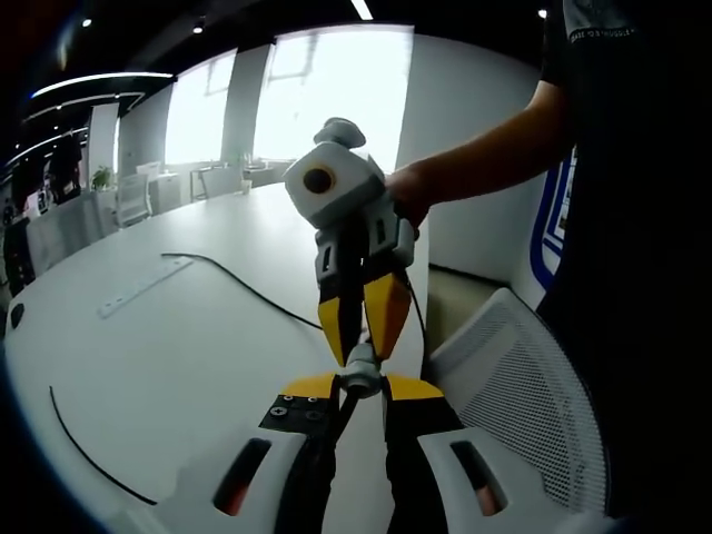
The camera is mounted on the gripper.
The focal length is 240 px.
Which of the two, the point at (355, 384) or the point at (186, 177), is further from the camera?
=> the point at (186, 177)
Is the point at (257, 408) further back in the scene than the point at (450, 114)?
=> nope
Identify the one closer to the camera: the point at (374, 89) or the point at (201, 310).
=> the point at (201, 310)
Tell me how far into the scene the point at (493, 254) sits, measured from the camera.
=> 2.16 meters
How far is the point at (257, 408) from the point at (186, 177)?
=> 4.00 meters
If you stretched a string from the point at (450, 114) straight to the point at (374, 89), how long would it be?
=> 0.83 meters
